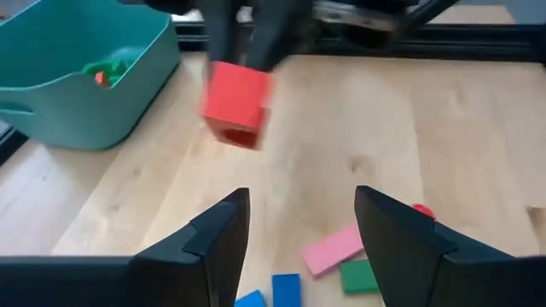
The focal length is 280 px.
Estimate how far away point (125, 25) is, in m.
0.478
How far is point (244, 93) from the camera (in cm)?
13.2
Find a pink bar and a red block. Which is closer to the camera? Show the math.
Pink bar: pixel (339, 246), depth ≈ 25.1 cm
Red block: pixel (234, 110), depth ≈ 13.0 cm
Comparison: 13.0 < 25.1
Answer: red block
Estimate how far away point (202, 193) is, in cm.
31.6
